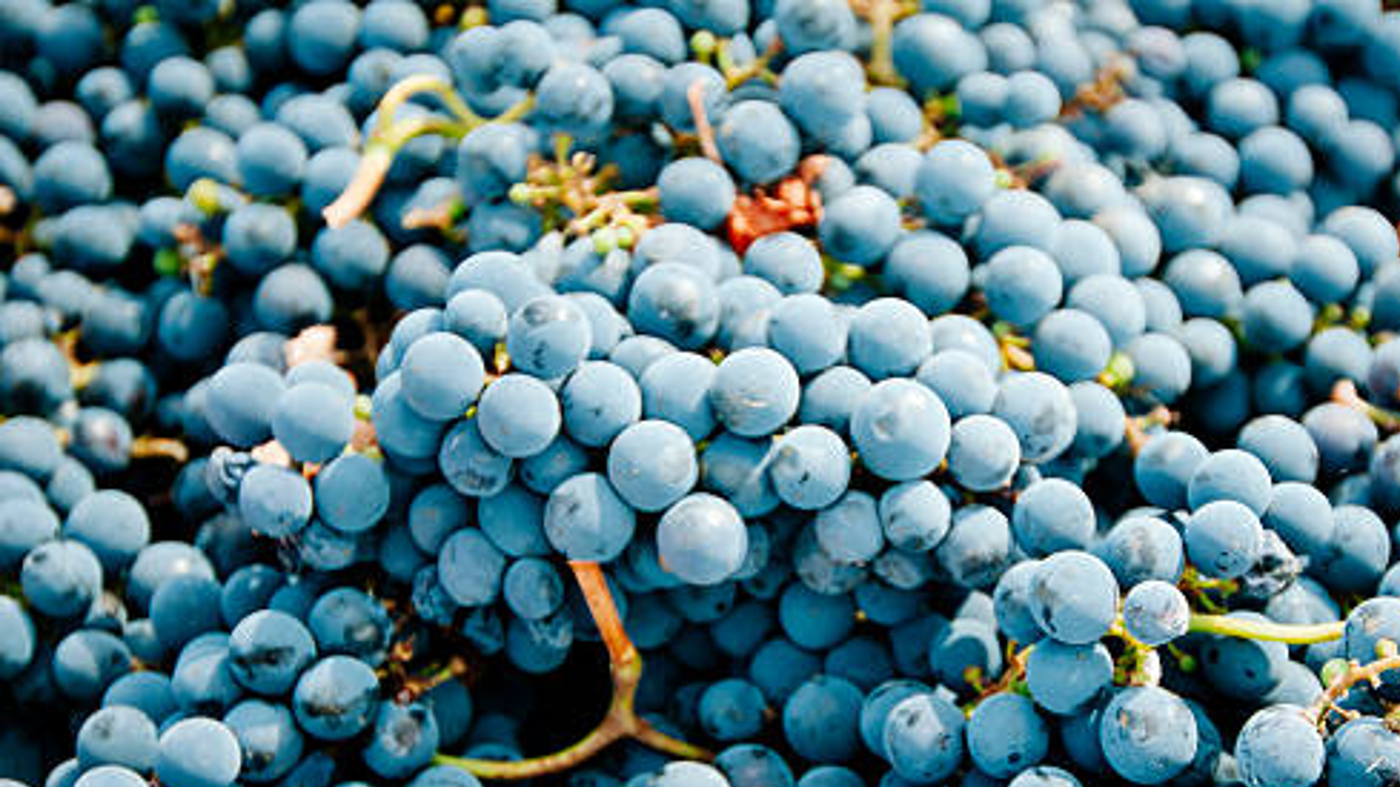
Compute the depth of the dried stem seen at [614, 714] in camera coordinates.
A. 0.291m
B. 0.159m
A.
